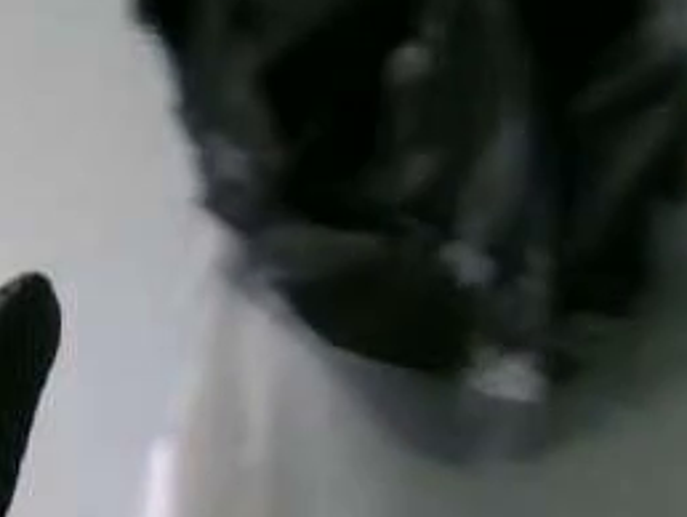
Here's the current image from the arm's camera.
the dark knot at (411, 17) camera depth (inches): 5
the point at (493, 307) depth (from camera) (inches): 5
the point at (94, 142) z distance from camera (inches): 8
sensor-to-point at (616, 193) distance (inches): 5
